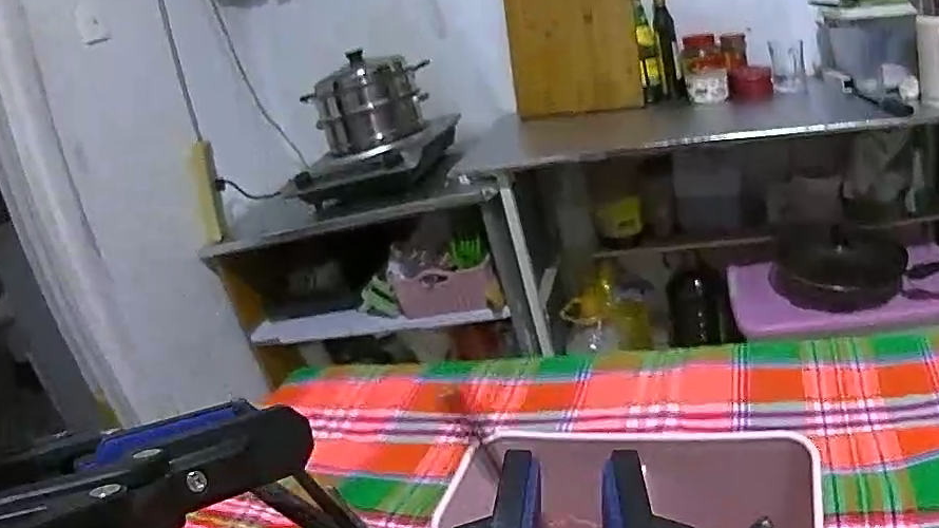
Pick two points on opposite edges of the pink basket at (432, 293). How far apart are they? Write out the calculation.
True size ≈ 21.5 cm
Edges: (395, 296), (493, 285)
Size in pixels = sqrt((493 - 395)^2 + (296 - 285)^2) = 99 px
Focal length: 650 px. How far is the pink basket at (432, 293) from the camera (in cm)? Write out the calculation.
Depth = focal length * true size / size in pixels = 650 * 21.5 / 99 = 141.2 cm
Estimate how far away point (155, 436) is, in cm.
14.4
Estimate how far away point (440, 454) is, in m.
0.51
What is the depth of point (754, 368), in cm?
52.4
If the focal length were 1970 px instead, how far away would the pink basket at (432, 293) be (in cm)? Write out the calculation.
Depth = focal length * true size / size in pixels = 1970 * 21.5 / 99 = 427.8 cm
